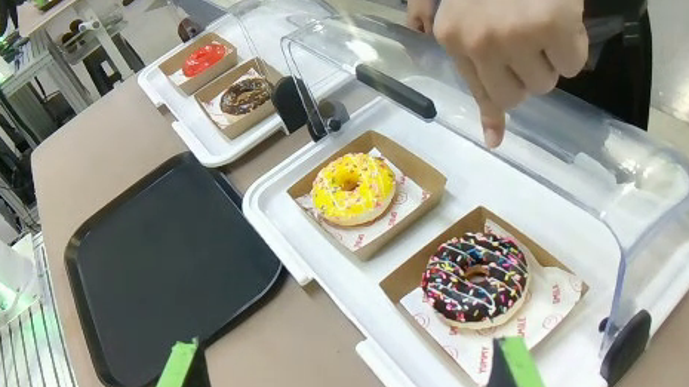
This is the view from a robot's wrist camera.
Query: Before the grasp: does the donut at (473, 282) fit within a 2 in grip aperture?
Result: no
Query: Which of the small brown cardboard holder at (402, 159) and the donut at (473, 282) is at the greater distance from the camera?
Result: Looks like the small brown cardboard holder.
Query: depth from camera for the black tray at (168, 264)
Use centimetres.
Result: Close to 65.5 cm.
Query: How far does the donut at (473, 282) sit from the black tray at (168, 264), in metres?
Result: I'd say 0.393 m.
